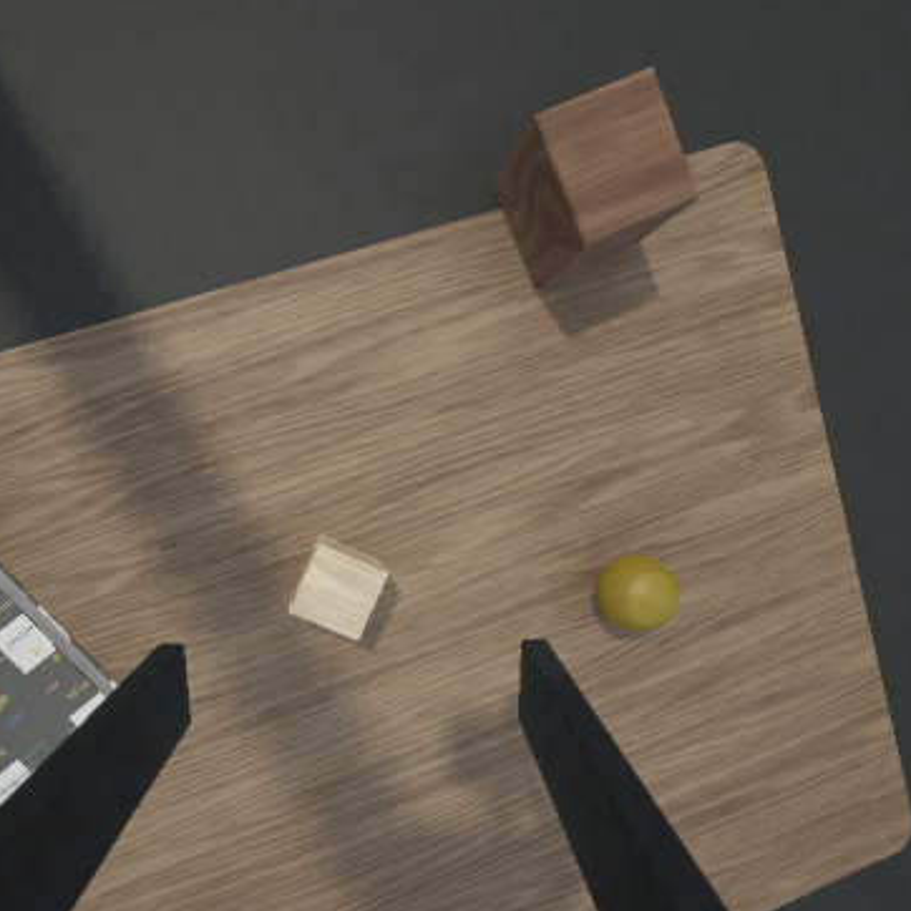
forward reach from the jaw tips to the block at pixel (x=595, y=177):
11.9 cm
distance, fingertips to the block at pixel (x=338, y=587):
10.8 cm
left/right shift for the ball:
Right 13.0 cm
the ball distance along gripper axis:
12.2 cm
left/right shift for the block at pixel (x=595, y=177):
Right 9.5 cm
